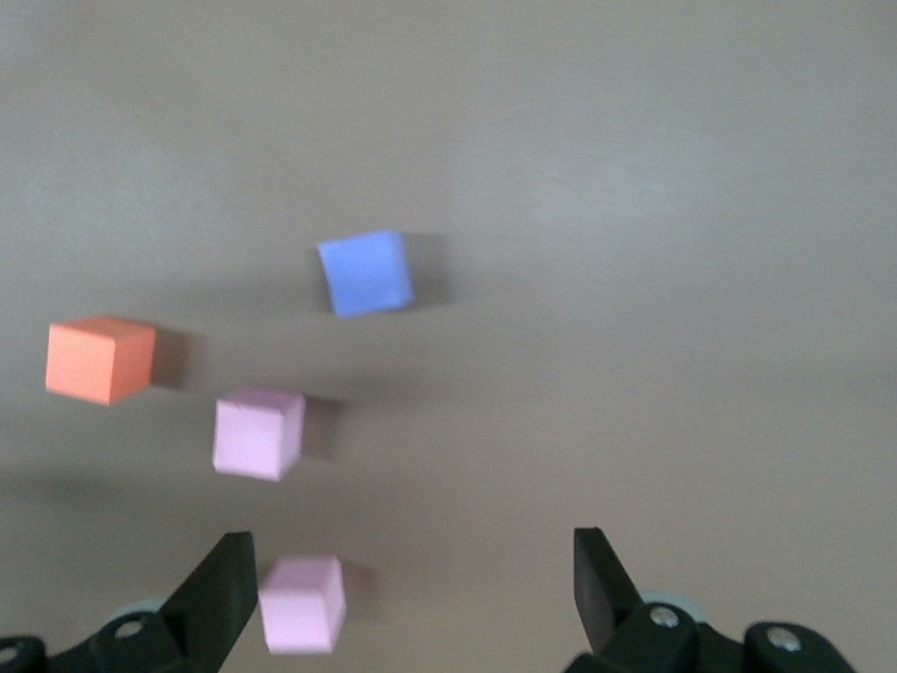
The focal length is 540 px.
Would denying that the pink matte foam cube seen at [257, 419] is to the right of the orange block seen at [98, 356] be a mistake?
yes
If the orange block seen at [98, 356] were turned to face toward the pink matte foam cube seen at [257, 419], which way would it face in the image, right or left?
right
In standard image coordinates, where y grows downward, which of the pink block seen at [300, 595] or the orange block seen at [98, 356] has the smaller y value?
the orange block
